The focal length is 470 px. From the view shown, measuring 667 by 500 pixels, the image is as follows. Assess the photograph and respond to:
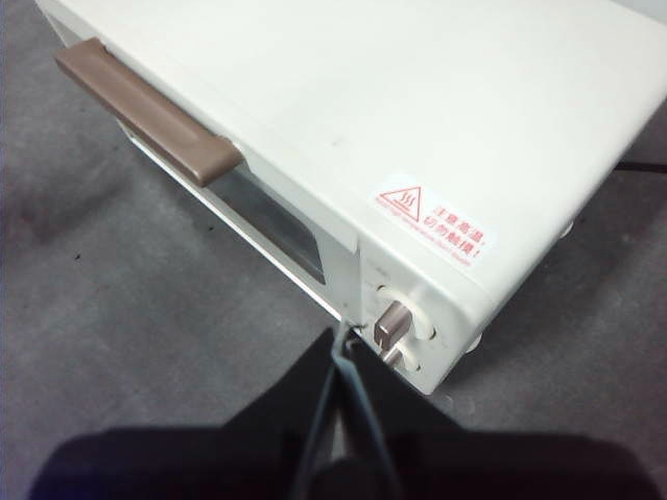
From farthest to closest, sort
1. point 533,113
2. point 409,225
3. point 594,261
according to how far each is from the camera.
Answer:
point 594,261, point 533,113, point 409,225

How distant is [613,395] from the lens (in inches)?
13.99

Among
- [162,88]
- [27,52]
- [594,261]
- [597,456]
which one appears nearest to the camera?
[597,456]

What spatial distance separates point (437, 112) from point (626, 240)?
27.8 centimetres

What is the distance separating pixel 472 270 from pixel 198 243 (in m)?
0.299

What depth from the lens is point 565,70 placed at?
24.6 cm

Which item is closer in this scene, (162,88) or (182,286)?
(162,88)

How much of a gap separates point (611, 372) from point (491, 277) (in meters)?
0.242

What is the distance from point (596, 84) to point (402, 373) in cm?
21.2

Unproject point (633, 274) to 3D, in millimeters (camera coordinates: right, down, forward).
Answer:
(254, 20, 397)

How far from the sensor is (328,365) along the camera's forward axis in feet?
0.343

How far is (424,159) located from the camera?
22.1 cm

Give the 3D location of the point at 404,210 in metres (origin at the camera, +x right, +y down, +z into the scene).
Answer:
(0.031, -0.018, 0.207)

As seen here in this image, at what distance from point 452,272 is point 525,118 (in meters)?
0.096

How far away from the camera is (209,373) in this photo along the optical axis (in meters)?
0.379

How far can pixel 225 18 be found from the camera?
266 millimetres

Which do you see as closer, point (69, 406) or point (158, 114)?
point (158, 114)

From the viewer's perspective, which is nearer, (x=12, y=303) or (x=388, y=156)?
(x=388, y=156)

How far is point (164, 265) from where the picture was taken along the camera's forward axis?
0.424m

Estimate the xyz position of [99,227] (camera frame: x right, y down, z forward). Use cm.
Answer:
(-21.8, -2.1, 44.5)

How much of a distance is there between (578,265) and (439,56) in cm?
24.5

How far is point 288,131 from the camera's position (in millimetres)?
228

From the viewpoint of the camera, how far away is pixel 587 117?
0.232m
